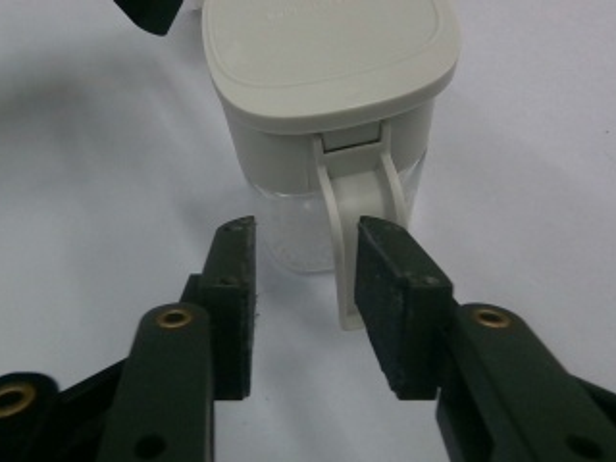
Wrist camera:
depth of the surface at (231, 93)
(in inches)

It's 4.9 inches away.

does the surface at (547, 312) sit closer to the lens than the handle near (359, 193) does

no

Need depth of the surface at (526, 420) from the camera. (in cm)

5.3 centimeters.

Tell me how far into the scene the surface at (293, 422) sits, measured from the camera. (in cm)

It's roughly 17.1 centimeters from the lens.

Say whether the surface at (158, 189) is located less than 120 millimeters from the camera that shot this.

no

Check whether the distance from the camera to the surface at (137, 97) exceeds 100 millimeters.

yes

